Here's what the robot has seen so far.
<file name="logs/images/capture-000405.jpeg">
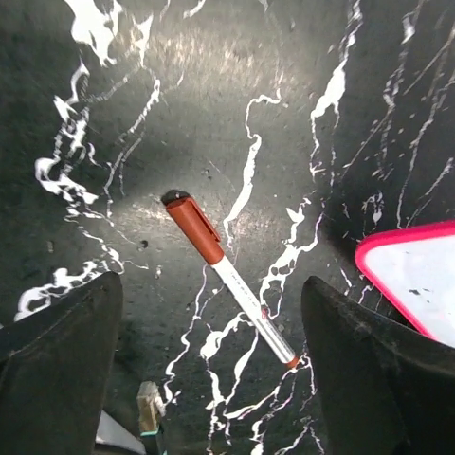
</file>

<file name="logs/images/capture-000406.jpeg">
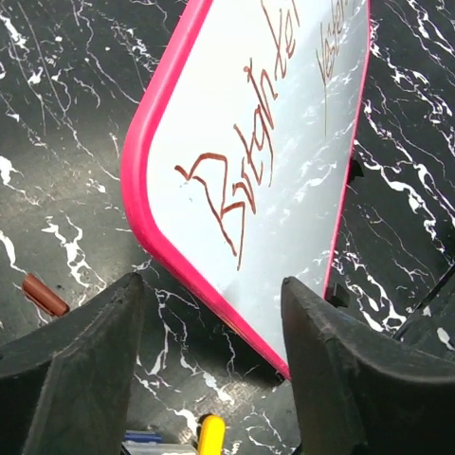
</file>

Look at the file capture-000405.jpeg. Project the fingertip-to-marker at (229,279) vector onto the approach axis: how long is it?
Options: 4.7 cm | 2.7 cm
4.7 cm
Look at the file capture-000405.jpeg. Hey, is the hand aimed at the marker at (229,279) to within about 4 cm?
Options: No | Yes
No
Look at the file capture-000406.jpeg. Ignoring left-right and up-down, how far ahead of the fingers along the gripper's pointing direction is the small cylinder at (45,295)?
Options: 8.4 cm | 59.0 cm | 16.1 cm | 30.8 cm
8.4 cm
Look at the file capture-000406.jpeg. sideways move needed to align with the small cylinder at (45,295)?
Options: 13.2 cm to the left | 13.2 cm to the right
13.2 cm to the left
